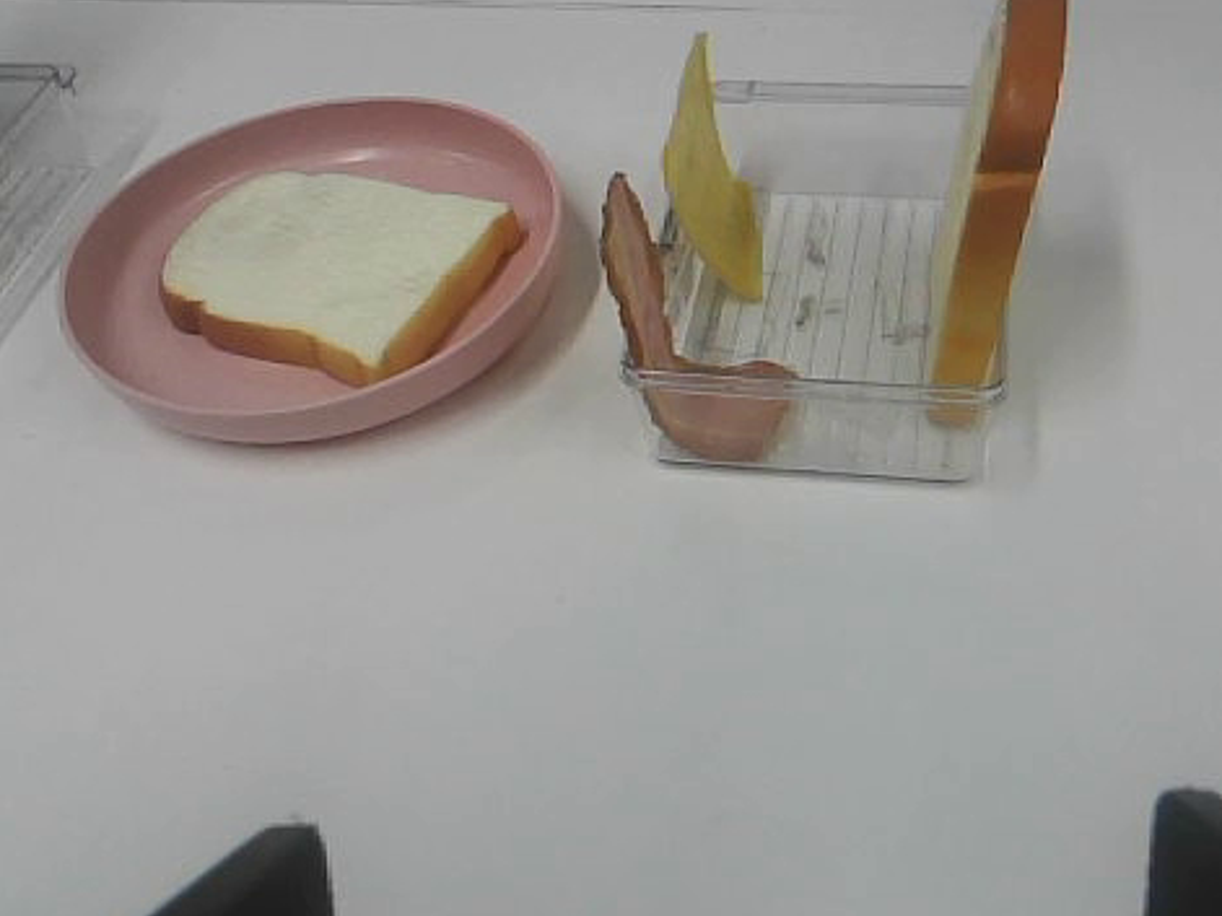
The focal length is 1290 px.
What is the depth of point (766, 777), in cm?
40.0
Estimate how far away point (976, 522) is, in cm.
46.0
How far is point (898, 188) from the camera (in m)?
0.581
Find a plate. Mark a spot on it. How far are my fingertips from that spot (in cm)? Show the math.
Where the fingertips would meet: at (723, 895), depth ~ 12.0 cm
Plate: at (437, 146), depth ~ 60.0 cm
Forward = object depth - fingertip depth = 60.0 - 12.0 = 48.0 cm
Right of the fingertips ~ -13.1 cm
Down from the fingertips ~ -22.1 cm
Distance = sqrt(forward**2 + right**2 + down**2) = sqrt(48.0**2 + (-13.1)**2 + (-22.1)**2) = 54.4 cm
